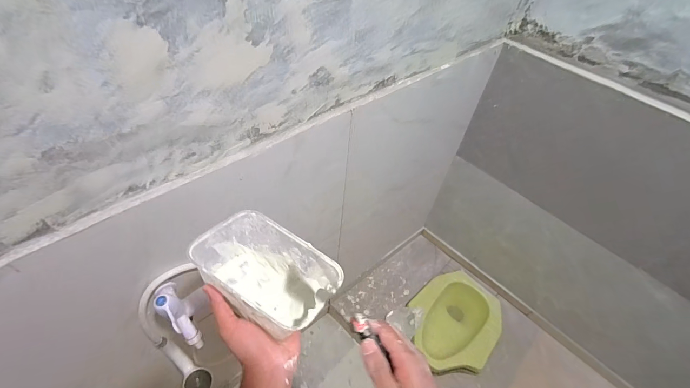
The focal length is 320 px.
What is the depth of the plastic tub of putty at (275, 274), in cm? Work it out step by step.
Opposite edges: (202, 233), (323, 314)
Real span ≈ 19.4 cm
Apparent span = √((323 − 202)² + (314 − 233)²) = 146 px
Distance = focal length × real span ÷ apparent span = 320 × 19.4 ÷ 146 = 42.5 cm
